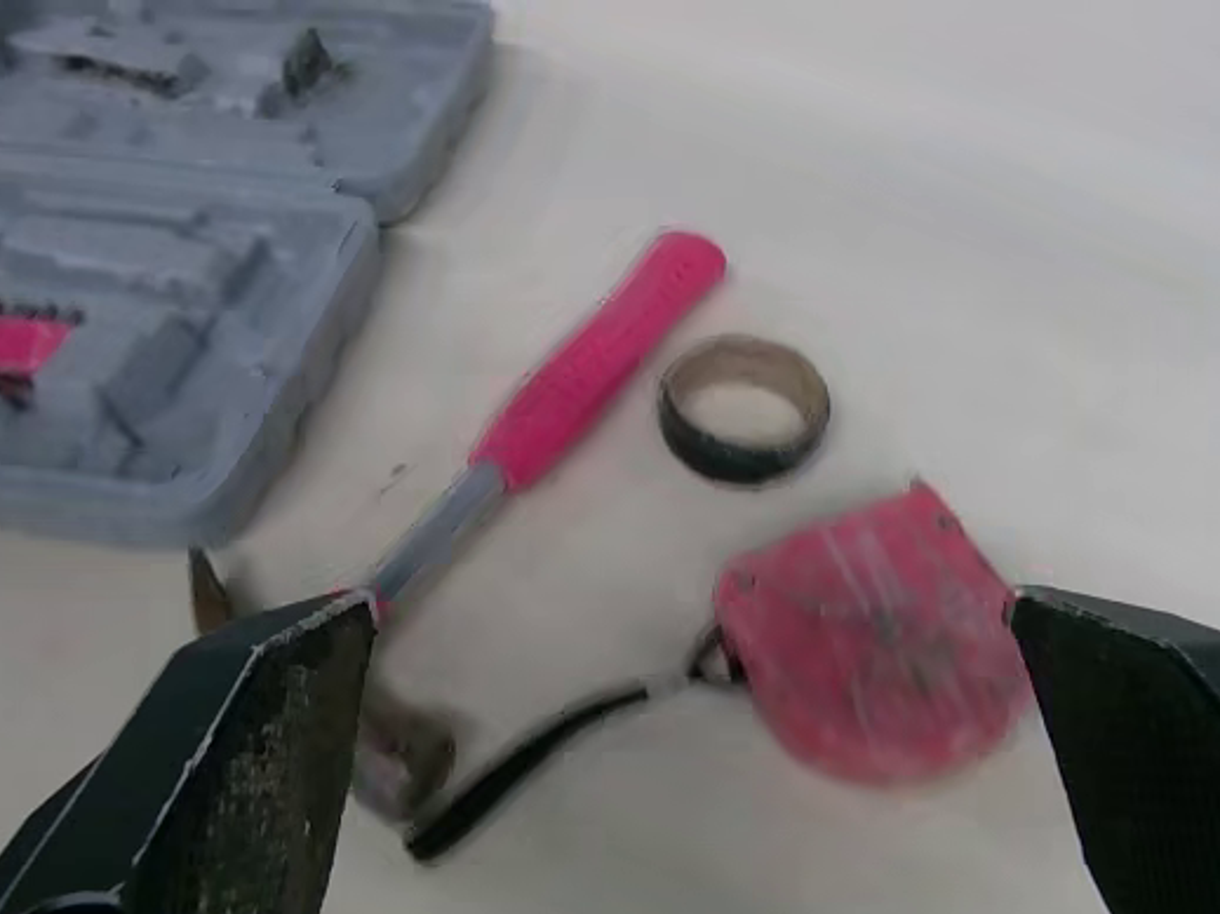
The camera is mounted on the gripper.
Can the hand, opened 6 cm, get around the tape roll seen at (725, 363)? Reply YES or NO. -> YES.
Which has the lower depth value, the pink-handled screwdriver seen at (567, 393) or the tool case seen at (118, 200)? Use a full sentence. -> Depth-wise, of the pink-handled screwdriver seen at (567, 393) and the tool case seen at (118, 200), the nearer is the pink-handled screwdriver.
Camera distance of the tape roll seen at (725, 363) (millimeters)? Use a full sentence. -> In this image, the depth of the tape roll seen at (725, 363) is roughly 244 mm.
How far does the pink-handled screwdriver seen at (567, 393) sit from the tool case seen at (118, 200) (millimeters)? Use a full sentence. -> The pink-handled screwdriver seen at (567, 393) lies at a distance from the tool case seen at (118, 200) of about 156 mm.
